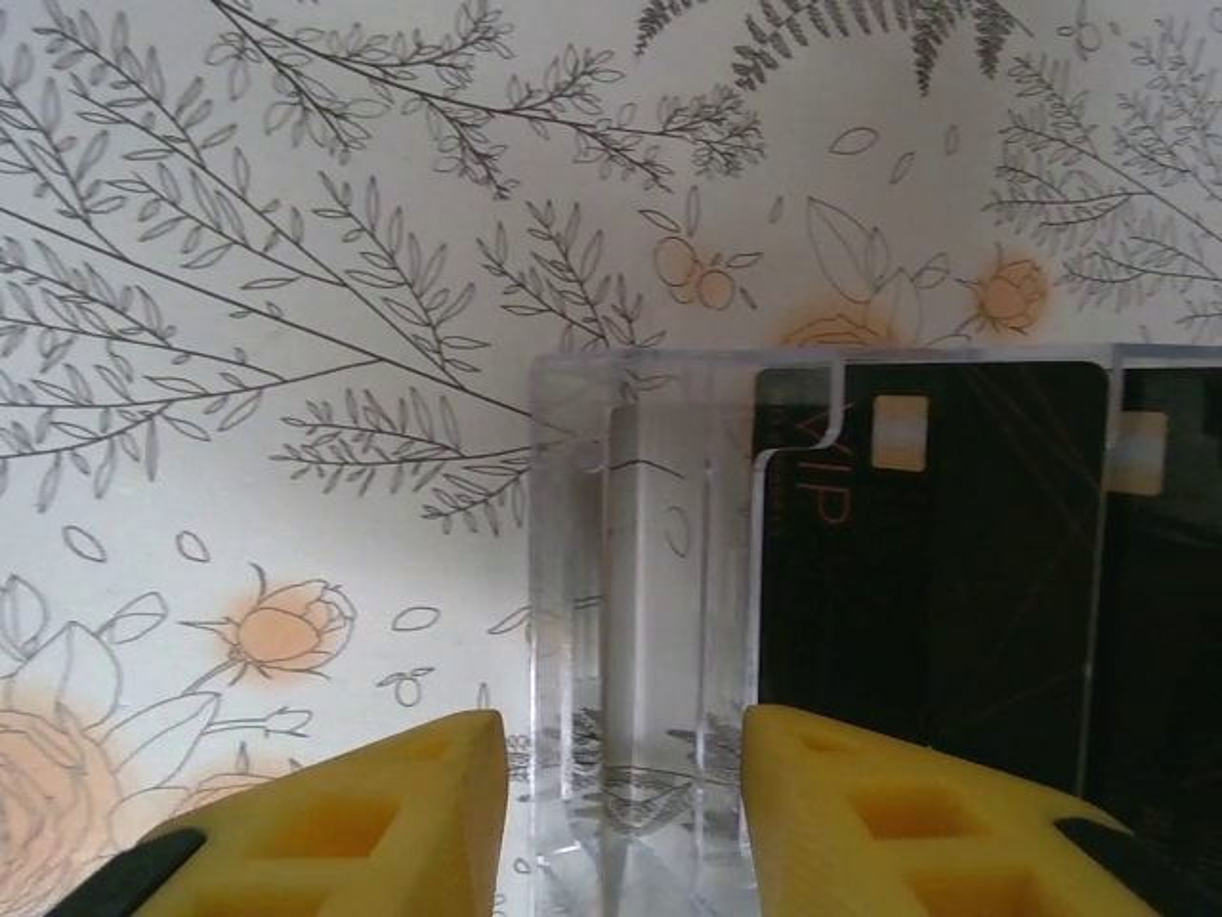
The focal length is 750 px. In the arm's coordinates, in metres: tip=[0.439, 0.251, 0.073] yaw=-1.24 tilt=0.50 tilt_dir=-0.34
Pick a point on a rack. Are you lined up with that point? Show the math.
Rack: at (640, 612)
Where the gripper would land: (532, 627)
Gap right in the image ≈ 0.022 m
Gap up in the image ≈ 0.001 m
Image right, in the arm's axes = (cos(yaw), sin(yaw)) = (cos(-1.24), sin(-1.24)) = (0.325, -0.946)
Image up, in the arm's axes = (-sin(yaw), cos(yaw)) = (0.946, 0.325)
Move = gap right * image right + gap up * image up = 0.022 * (0.325, -0.946) + 0.001 * (0.946, 0.325) = (0.008, -0.020) m
Target = tip + move = (0.439, 0.251) + (0.008, -0.020) = (0.447, 0.231) m
Length of the move = sqrt(0.008^2 + (-0.020)^2) = 0.022 m
Lined up (within 0.02 m)? 0.022 >= 0.02, so no
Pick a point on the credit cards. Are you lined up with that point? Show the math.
Credit cards: at (955, 554)
Where the gripper would land: (532, 627)
Gap right in the image ≈ 0.047 m
Gap up in the image ≈ 0.021 m
Image right, in the arm's axes = (cos(yaw), sin(yaw)) = (cos(-1.24), sin(-1.24)) = (0.325, -0.946)
Image up, in the arm's axes = (-sin(yaw), cos(yaw)) = (0.946, 0.325)
Move = gap right * image right + gap up * image up = 0.047 * (0.325, -0.946) + 0.021 * (0.946, 0.325) = (0.035, -0.038) m
Target = tip + move = (0.439, 0.251) + (0.035, -0.038) = (0.474, 0.213) m
Length of the move = sqrt(0.035^2 + (-0.038)^2) = 0.052 m
Lined up (within 0.02 m)? 0.052 >= 0.02, so no
